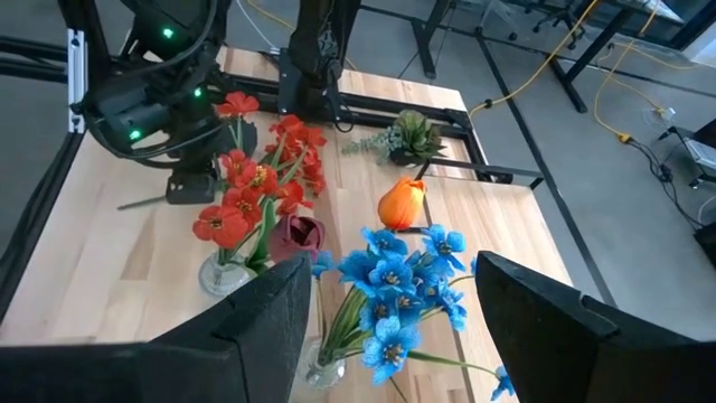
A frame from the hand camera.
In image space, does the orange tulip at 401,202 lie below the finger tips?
No
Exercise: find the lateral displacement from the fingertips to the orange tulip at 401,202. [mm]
Right 16 millimeters
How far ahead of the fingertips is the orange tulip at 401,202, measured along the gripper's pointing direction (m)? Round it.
Around 0.17 meters
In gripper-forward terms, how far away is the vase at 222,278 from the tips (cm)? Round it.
Around 25 centimeters
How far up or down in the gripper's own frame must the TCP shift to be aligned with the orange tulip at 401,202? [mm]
Down 44 millimeters
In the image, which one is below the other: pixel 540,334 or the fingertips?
Pixel 540,334
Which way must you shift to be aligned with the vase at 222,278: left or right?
Left
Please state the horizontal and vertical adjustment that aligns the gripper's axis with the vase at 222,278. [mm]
Left 173 millimeters, down 168 millimeters
